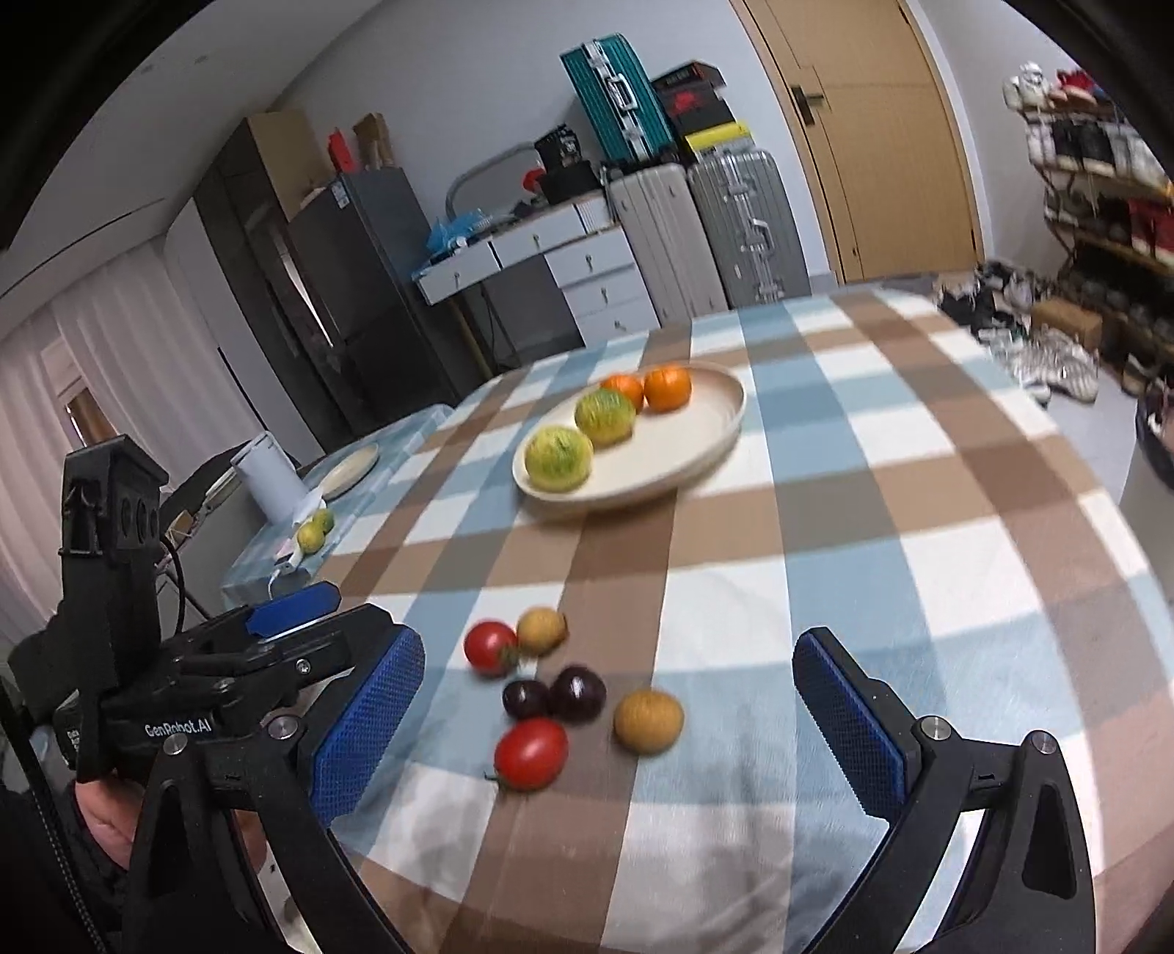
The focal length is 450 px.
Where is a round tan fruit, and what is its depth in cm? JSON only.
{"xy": [650, 720], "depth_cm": 16.1}
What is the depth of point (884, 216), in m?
1.63
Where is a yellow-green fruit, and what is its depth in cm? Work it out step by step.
Pixel: (556, 452)
Opposite edges: (524, 459), (591, 459)
Apparent size = 591 - 524 = 67 px
Physical size ≈ 5.1 cm
Depth = focal length · physical size / apparent size = 450 · 5.1 / 67 = 34.3 cm
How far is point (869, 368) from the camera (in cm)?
34.3
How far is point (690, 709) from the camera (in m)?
0.18
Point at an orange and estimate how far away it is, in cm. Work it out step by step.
Pixel: (666, 385)
Opposite edges: (643, 388), (691, 388)
Apparent size = 691 - 643 = 48 px
Physical size ≈ 4.2 cm
Depth = focal length · physical size / apparent size = 450 · 4.2 / 48 = 39.4 cm
